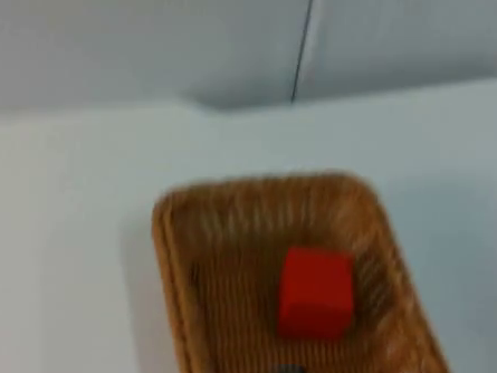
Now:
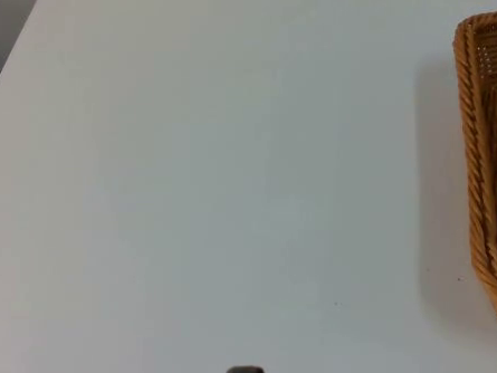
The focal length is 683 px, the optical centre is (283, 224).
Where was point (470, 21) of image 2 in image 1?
[165, 202]
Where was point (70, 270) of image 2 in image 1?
out of view
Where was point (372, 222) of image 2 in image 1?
out of view
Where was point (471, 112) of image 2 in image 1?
[179, 329]
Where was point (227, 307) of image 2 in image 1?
out of view
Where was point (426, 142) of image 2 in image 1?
[140, 335]
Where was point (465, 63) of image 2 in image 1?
[165, 261]
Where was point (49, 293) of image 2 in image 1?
out of view
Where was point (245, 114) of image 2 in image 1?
out of view
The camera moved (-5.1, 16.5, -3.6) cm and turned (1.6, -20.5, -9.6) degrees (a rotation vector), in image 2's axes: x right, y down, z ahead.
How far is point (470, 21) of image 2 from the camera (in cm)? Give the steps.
Match in image 1: (165, 202)
Lens distortion: small
Without the rotation = (165, 202) rotated by (-1.6, 20.5, 9.6) degrees = (415, 222)
Shift in y = 222 − 21 = 201 px
Pixels from centre = 222 − 224 = -2 px
Depth = (focal length × move down − pixels from centre × move ahead) ÷ shift = (683 × 16.5 − (-2) × (-3.6)) ÷ 201 = (11269.5 − 7.2) ÷ 201 = 11262.3 ÷ 201 = 56.0 cm
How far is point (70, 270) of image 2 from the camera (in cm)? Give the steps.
Match in image 1: out of view, so can't triangulate
Depth ≈ 49.4 cm
